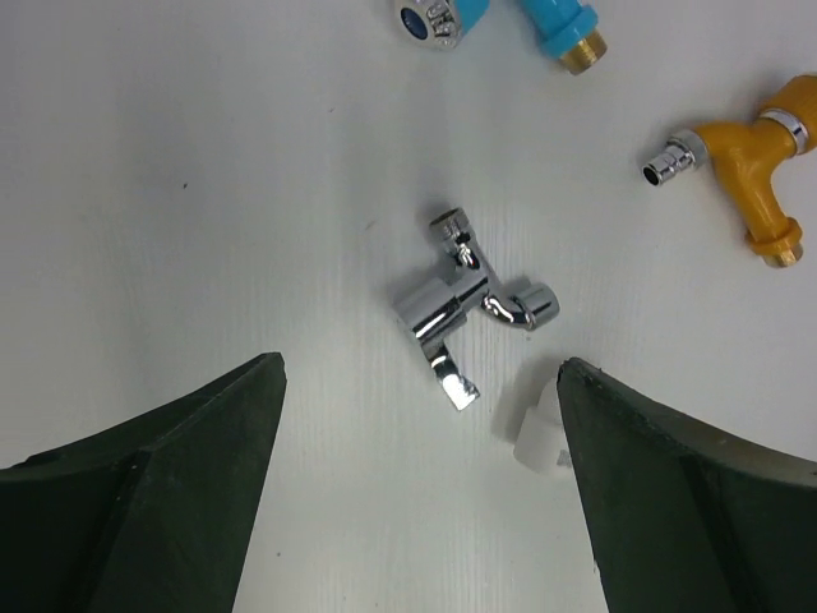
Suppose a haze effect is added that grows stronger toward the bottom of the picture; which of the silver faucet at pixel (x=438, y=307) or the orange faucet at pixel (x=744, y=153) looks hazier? The silver faucet
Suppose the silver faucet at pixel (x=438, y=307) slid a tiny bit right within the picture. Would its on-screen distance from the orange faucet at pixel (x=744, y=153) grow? No
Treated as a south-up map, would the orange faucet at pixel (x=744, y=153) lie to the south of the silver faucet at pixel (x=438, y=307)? Yes
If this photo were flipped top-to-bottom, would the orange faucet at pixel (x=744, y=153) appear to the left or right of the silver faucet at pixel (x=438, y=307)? Right
